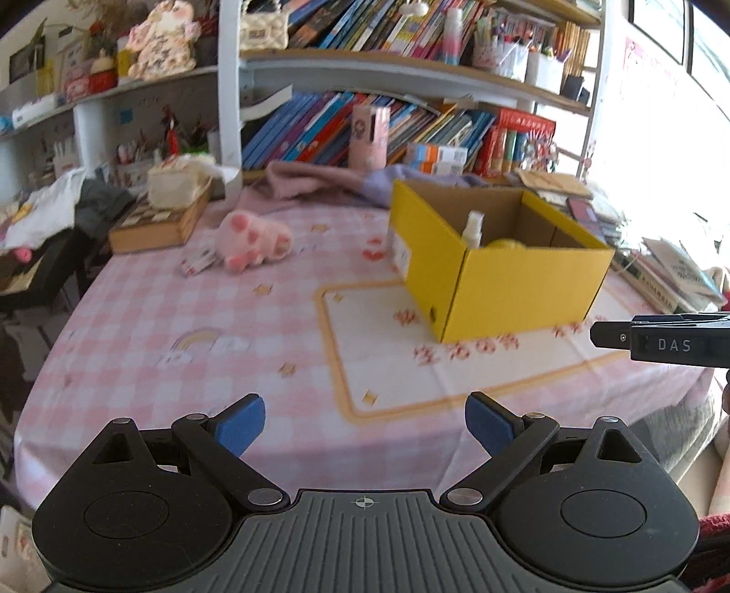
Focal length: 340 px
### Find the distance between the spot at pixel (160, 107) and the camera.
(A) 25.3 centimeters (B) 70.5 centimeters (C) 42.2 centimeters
(B)

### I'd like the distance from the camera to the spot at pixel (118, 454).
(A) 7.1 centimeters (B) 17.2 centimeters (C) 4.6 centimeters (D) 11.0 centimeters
(A)

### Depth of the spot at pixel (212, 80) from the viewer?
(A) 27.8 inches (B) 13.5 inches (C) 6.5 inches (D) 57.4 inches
(A)

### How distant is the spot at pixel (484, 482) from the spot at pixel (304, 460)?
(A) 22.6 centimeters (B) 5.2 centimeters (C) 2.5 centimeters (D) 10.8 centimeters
(A)

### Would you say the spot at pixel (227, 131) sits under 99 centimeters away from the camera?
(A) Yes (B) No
(A)

